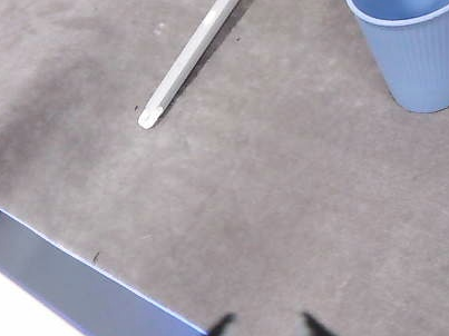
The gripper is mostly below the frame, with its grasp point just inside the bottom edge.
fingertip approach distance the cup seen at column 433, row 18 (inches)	7.5
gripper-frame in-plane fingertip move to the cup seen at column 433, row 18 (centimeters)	9.3 to the right / 8.0 up
